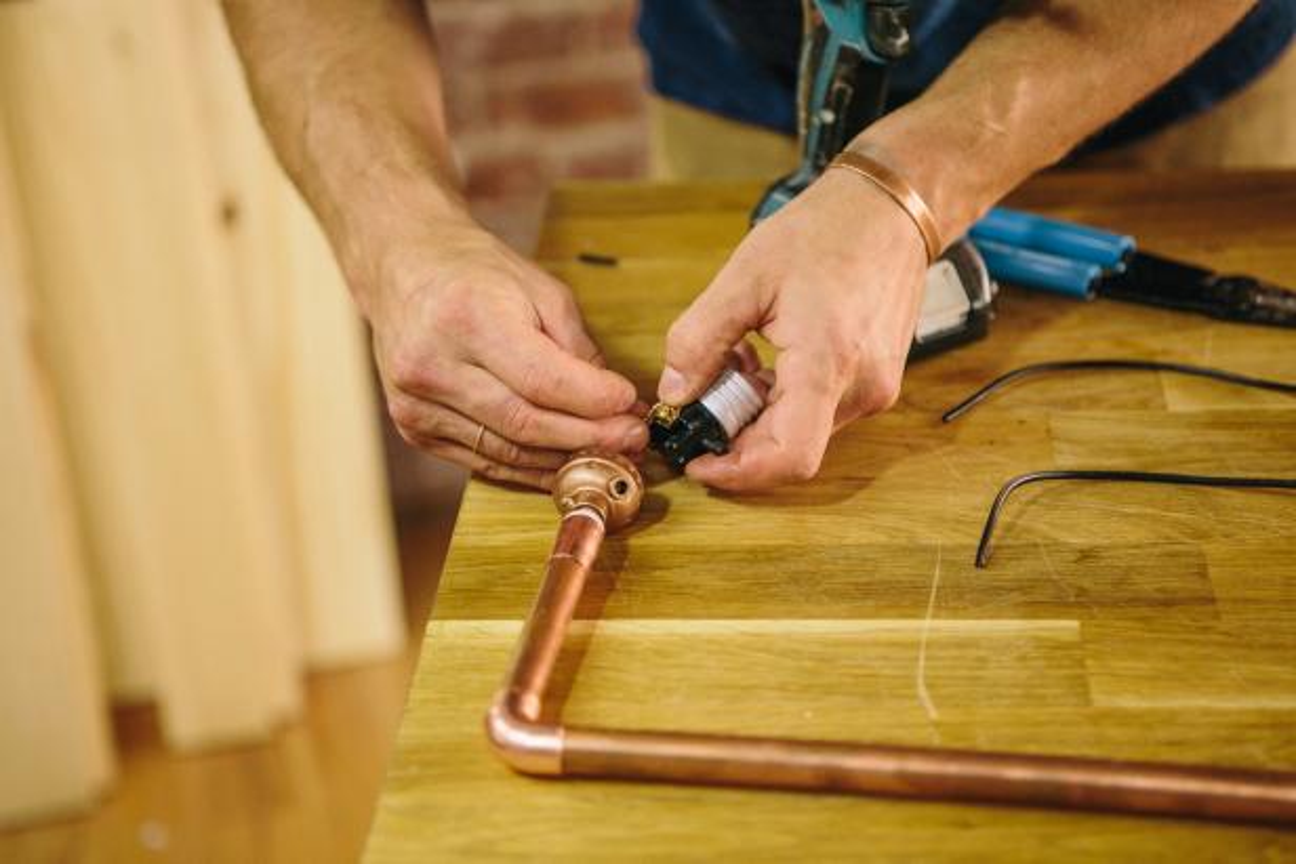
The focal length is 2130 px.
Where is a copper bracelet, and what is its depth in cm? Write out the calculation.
Location: (897, 194)
Edges: (844, 150), (943, 247)
Span in the image = √((943 − 844)² + (247 − 150)²) = 139 px
Actual span ≈ 6.5 cm
Distance = focal length × actual span / span in the image = 2130 × 6.5 / 139 = 99.6 cm
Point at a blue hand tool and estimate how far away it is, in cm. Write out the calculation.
Location: (1118, 272)
Edges: (970, 234), (1294, 314)
Span in the image = √((1294 − 970)² + (314 − 234)²) = 334 px
Actual span ≈ 17.7 cm
Distance = focal length × actual span / span in the image = 2130 × 17.7 / 334 = 112.9 cm
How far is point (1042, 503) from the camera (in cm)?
98.3
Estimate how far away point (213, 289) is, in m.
1.642
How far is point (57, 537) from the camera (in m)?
1.632
